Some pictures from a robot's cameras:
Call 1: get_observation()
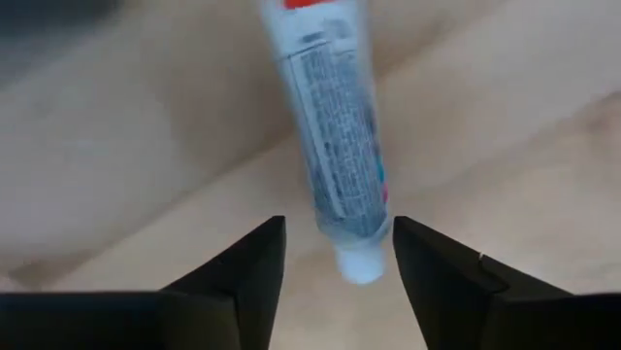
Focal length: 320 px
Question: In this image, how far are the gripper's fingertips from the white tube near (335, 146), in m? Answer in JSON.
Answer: {"result_m": 0.043}

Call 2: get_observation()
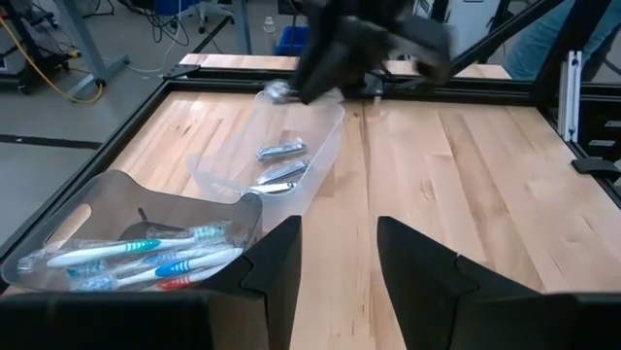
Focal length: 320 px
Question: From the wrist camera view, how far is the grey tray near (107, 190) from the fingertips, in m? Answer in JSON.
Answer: {"result_m": 0.327}

